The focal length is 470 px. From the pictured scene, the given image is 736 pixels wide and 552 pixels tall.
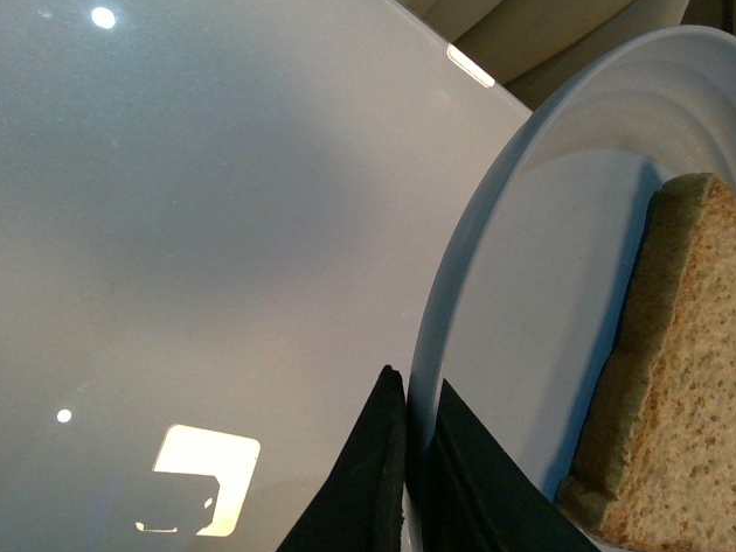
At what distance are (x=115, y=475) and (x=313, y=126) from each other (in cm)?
30.4

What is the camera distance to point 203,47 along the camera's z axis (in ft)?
1.166

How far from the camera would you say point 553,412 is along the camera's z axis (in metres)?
0.135

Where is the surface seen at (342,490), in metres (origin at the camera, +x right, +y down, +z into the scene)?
(-0.004, 0.031, 0.066)

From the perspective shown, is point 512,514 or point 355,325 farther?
point 355,325

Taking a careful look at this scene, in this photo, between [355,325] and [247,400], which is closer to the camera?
[247,400]

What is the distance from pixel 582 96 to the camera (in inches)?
4.79

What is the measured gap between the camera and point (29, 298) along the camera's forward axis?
10.93 inches

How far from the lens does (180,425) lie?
0.319m

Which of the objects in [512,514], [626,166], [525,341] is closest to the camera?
[512,514]

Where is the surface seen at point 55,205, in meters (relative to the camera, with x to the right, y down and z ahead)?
(-0.195, -0.044, 0.289)

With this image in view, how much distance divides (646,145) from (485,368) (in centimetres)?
9.4

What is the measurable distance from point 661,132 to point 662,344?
0.226ft

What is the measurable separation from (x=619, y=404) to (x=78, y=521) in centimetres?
31.3

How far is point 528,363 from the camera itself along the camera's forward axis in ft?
0.421

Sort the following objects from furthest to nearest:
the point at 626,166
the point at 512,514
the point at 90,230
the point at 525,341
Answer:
the point at 90,230
the point at 626,166
the point at 525,341
the point at 512,514

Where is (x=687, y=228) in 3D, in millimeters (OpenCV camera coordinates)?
(100, -15, 145)

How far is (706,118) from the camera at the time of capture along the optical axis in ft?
0.498

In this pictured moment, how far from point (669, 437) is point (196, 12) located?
0.398m

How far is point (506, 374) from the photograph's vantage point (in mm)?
124

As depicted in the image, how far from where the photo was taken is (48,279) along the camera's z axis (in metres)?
0.284

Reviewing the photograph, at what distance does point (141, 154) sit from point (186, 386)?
165 millimetres

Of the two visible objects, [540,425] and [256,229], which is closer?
[540,425]
